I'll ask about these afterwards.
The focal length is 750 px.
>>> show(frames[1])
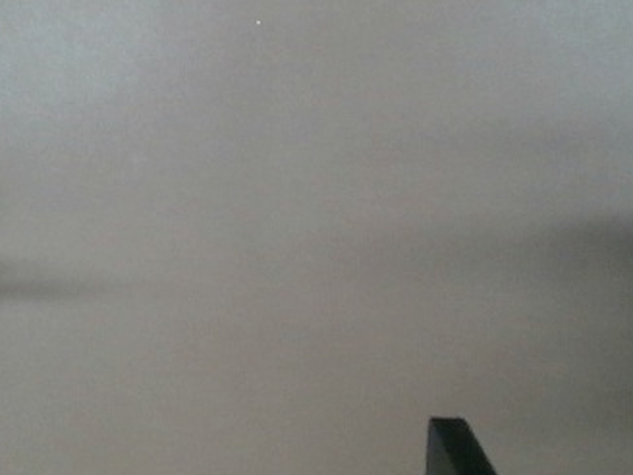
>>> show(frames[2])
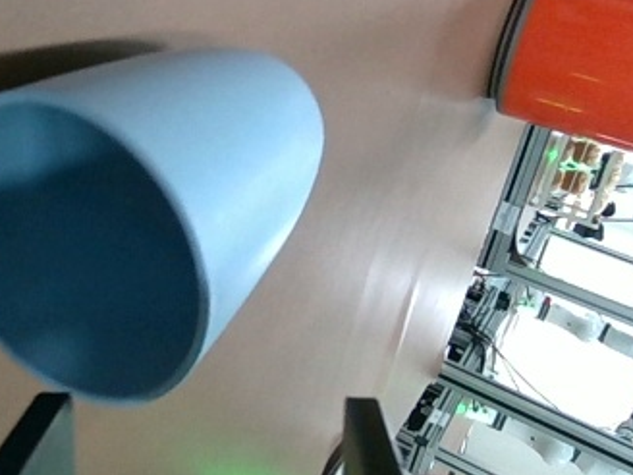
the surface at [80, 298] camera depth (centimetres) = 20.2
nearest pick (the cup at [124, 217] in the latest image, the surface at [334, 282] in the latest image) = cup at [124, 217] in the latest image
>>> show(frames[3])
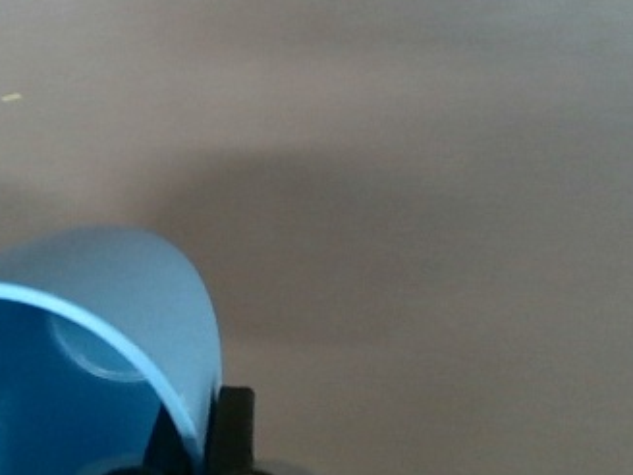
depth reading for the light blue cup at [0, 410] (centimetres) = 19.0
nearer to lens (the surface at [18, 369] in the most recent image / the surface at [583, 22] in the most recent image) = surface at [18, 369] in the most recent image
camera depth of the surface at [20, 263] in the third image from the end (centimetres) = 62.0
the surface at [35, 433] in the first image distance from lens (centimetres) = 65.3
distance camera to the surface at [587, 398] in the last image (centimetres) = 35.2
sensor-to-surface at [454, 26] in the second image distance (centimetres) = 60.9
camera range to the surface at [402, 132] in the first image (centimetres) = 61.3
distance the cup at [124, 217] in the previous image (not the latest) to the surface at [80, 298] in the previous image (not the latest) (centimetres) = 3.2
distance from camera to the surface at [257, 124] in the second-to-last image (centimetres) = 20.2
